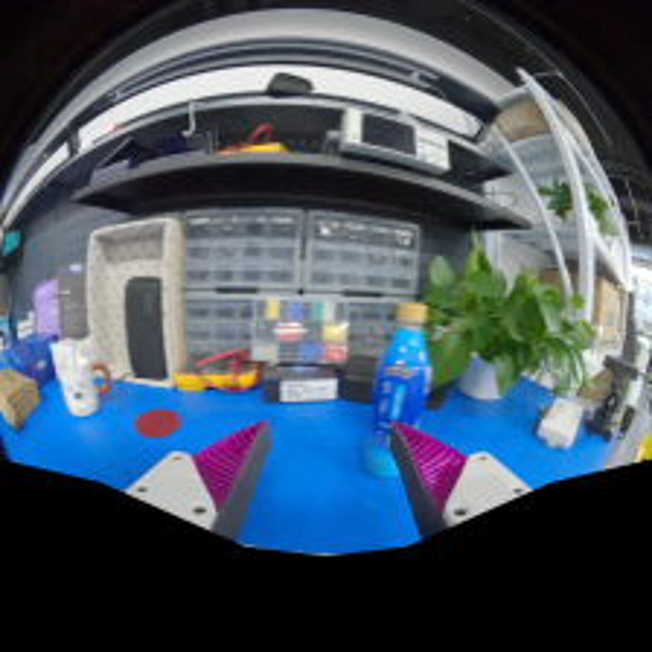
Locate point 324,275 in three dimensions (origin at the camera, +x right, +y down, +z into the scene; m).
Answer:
(-0.007, -0.110, 0.557)

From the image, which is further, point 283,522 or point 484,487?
point 283,522

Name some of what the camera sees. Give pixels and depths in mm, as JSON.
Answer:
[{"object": "blue bottle", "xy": [400, 382], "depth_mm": 243}, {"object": "dark shelf", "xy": [263, 170], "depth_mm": 401}, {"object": "printed label", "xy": [307, 388], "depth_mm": 464}, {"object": "flat red round disc", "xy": [155, 423], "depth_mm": 326}]

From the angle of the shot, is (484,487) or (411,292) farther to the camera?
(411,292)

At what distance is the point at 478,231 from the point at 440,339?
21.21 inches

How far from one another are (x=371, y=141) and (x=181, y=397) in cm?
58.5

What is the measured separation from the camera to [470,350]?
348mm

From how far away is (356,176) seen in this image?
41.8 centimetres

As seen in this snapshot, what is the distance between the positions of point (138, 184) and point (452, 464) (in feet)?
2.143

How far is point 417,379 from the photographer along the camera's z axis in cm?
24.2

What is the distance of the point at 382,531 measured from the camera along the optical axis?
0.633 feet

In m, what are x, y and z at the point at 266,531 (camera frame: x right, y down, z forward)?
(-0.063, 0.213, 0.189)

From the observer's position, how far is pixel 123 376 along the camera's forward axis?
43.0cm

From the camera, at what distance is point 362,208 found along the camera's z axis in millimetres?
650

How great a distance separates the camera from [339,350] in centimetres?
52.9

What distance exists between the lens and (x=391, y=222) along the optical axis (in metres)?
0.550

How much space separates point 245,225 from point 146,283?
246 mm

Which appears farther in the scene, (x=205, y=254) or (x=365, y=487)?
(x=205, y=254)
